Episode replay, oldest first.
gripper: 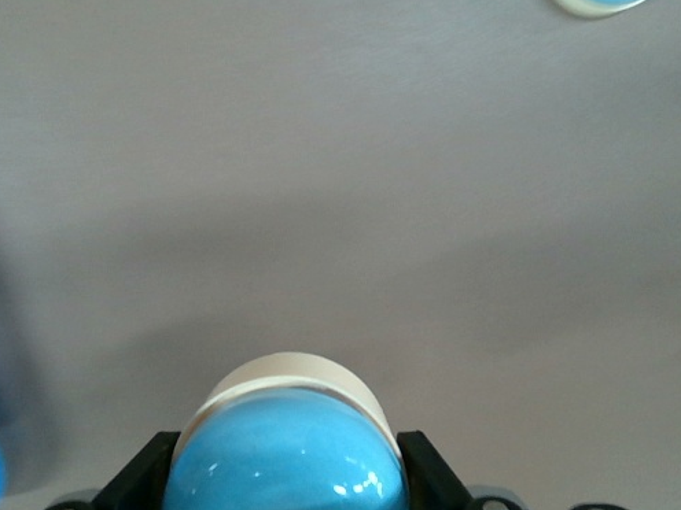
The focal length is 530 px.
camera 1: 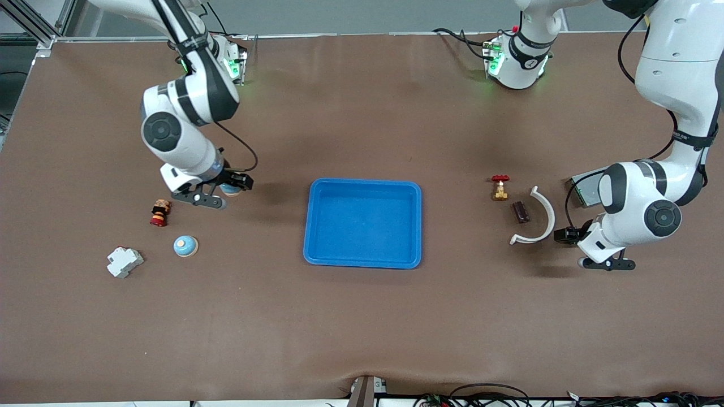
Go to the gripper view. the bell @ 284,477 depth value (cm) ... 11.1
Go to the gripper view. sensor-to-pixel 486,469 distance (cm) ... 32.2
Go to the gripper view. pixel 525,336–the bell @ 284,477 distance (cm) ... 22.4
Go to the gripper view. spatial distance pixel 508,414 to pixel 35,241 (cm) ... 28.2
